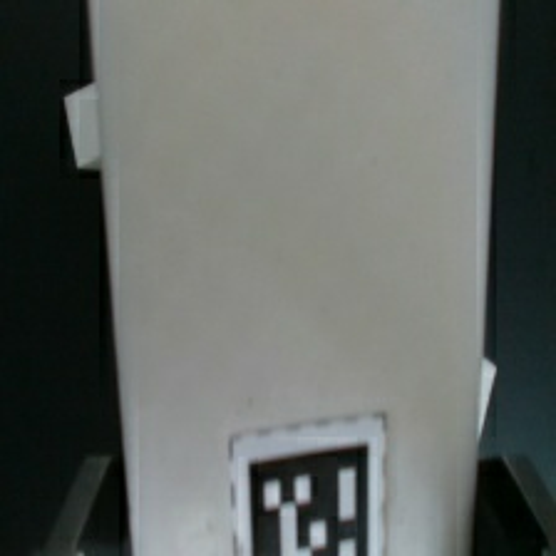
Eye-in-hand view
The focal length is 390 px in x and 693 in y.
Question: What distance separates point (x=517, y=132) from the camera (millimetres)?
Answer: Around 235 millimetres.

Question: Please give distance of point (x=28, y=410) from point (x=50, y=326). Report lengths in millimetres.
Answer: I'd say 32 millimetres.

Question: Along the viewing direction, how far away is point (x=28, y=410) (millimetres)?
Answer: Estimated at 230 millimetres.

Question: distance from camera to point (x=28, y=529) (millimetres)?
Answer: I'd estimate 236 millimetres.

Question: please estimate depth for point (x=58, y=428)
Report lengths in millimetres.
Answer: That's 232 millimetres.

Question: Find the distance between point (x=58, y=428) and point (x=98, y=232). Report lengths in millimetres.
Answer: I get 70 millimetres.

